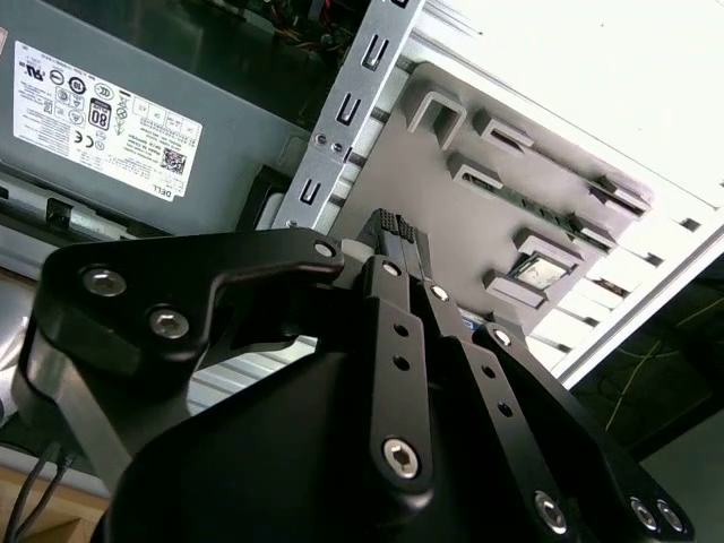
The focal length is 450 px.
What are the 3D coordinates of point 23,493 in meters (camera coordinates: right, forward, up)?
(-0.393, 0.516, -0.262)

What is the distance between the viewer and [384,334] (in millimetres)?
91

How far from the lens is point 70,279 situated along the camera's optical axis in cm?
7.0

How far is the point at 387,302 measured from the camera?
103 mm

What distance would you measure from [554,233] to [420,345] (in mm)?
318

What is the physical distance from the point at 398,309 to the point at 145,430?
0.06 metres

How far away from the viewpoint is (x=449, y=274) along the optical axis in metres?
0.40

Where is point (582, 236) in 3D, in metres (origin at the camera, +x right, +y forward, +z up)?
(0.173, 0.349, 0.025)

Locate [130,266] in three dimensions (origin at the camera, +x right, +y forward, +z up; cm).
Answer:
(-4.1, 7.8, 0.1)

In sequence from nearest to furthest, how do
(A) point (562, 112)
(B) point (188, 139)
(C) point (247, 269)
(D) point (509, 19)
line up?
(C) point (247, 269) → (B) point (188, 139) → (D) point (509, 19) → (A) point (562, 112)

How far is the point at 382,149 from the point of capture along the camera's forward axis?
34.6cm

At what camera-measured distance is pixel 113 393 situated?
6.8cm

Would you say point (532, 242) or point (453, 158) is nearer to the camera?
point (453, 158)

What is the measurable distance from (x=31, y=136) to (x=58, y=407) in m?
0.17

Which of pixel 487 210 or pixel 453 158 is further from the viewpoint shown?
pixel 487 210

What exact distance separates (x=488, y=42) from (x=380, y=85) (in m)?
0.19

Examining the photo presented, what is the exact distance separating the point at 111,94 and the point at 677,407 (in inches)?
76.37

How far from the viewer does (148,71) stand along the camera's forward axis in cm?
17.9

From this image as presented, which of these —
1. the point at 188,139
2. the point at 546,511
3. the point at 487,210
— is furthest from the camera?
the point at 487,210

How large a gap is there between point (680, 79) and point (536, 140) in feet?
0.34

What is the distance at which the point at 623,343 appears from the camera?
4.687ft

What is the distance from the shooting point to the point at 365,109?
0.549 feet
